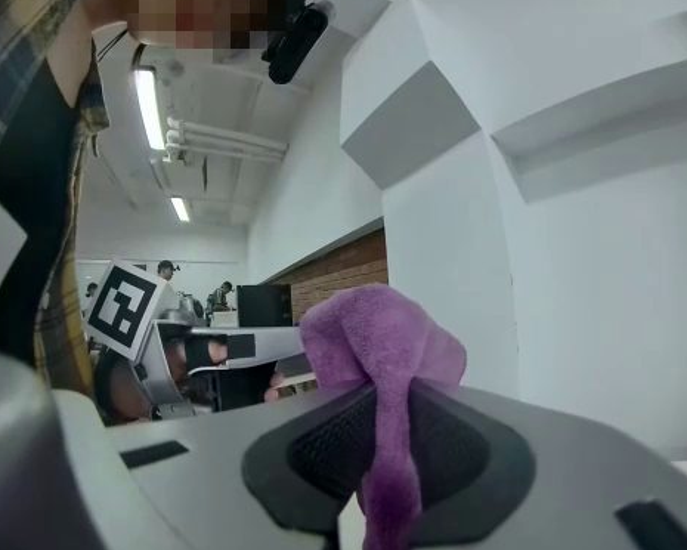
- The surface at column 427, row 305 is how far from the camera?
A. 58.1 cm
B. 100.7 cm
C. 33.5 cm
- A.
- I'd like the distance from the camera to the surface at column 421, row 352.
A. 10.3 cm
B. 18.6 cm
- A.
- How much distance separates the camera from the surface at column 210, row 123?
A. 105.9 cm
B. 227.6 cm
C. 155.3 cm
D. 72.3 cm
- B.
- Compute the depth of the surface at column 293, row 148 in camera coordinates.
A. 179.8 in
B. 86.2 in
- B.
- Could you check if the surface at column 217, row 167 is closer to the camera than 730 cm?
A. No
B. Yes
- B.
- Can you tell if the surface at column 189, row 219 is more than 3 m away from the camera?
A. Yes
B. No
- A.
